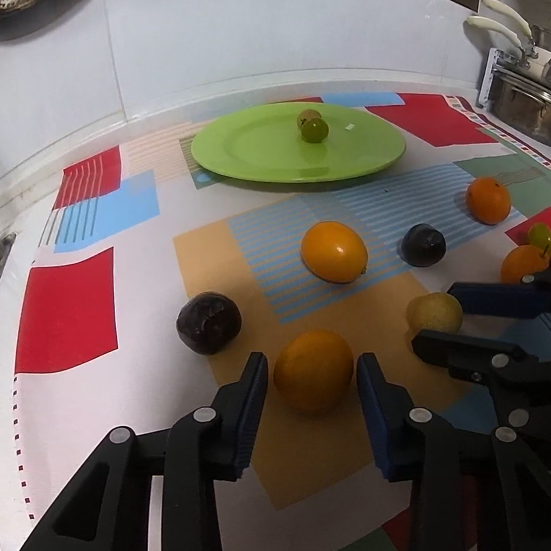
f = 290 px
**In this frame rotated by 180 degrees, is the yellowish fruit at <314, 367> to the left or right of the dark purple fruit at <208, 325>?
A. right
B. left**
B

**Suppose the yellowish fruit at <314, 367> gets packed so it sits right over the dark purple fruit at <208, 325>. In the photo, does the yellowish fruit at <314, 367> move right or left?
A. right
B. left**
B

